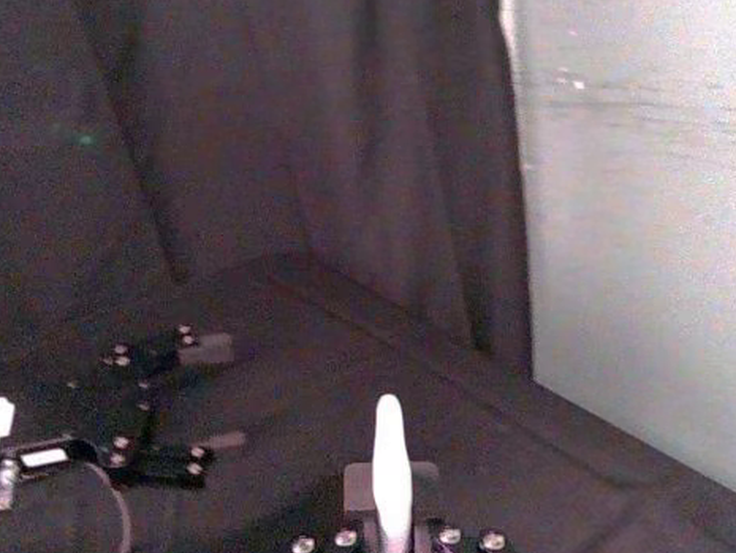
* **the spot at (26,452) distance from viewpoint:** 345 mm
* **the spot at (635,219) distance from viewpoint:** 747 mm
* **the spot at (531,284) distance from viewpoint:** 925 mm
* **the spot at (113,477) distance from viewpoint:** 343 mm
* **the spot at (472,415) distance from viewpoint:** 495 mm
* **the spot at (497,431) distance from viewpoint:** 474 mm
